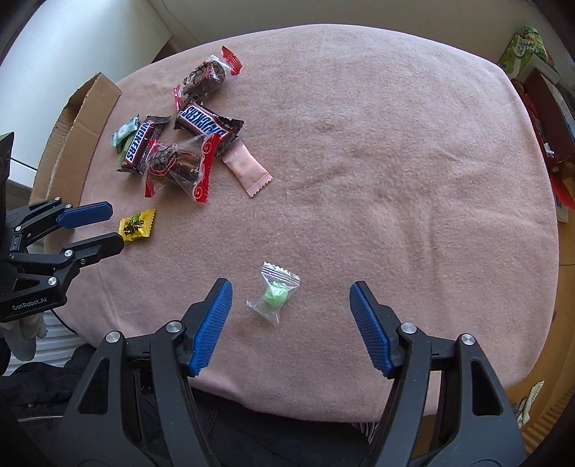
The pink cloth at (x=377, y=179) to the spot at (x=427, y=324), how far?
The Euclidean distance from the pink cloth at (x=377, y=179) to the spot at (x=427, y=324) measures 10.9 centimetres.
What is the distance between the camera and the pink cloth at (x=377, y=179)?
From the viewpoint of this photo, the pink cloth at (x=377, y=179) is 14.6 centimetres away.
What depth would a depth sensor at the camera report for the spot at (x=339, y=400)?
The depth at the spot at (x=339, y=400) is 12.0 centimetres.
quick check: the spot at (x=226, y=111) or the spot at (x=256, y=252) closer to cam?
Comparing the spot at (x=226, y=111) and the spot at (x=256, y=252), the smaller distance from the camera belongs to the spot at (x=256, y=252).
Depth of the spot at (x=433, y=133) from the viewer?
The camera's distance to the spot at (x=433, y=133) comes out to 14.3 centimetres.
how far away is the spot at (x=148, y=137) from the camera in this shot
The estimated depth of the spot at (x=148, y=137) from the camera is 18.3 centimetres.
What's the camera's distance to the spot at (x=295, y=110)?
The distance between the lens and the spot at (x=295, y=110) is 16.9 centimetres.
